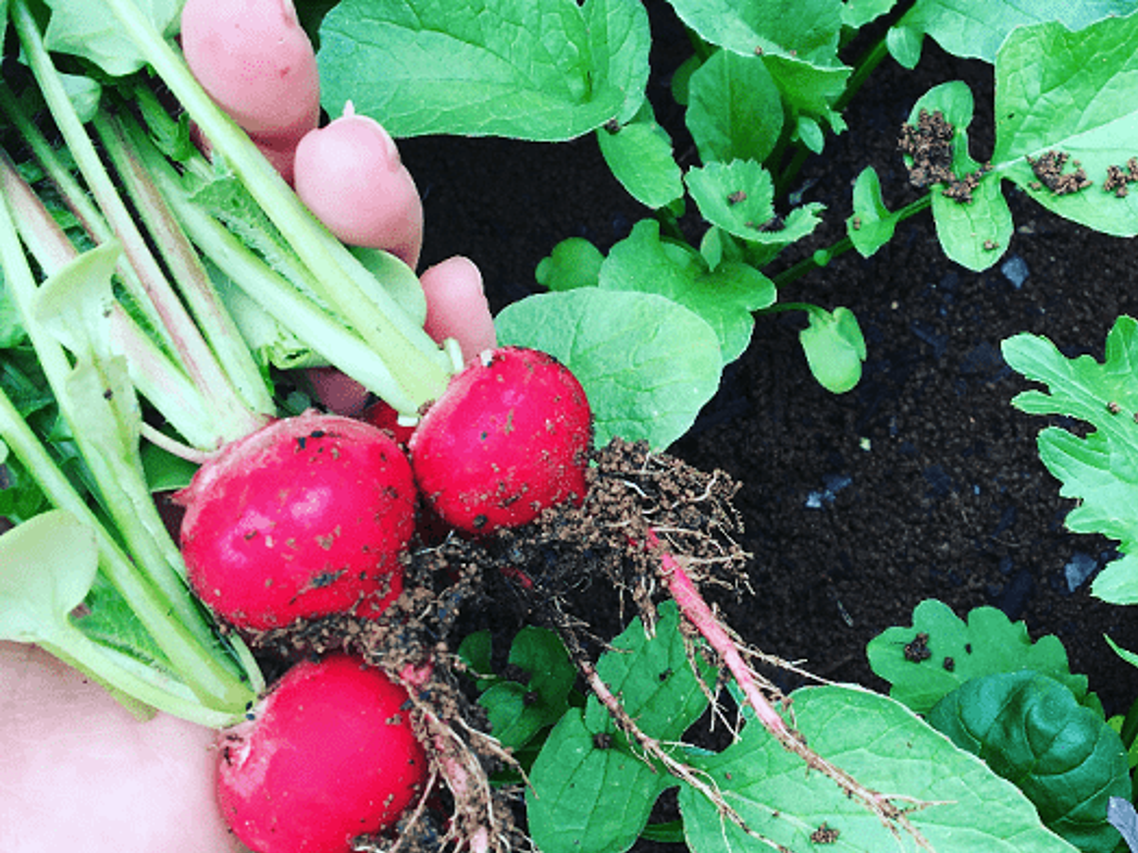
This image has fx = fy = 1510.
distance camera to the green stem at (188, 270)	19.2 cm.
distance the green stem at (188, 270) to the red radish at (299, 523)	4.0 cm.
distance between the surface at (536, 90) and the surface at (773, 551)	8.4 cm.
camera range to the red radish at (299, 523)	17.7 cm.
greater camera distance (the surface at (536, 90), the surface at (464, 740))	The surface at (536, 90).
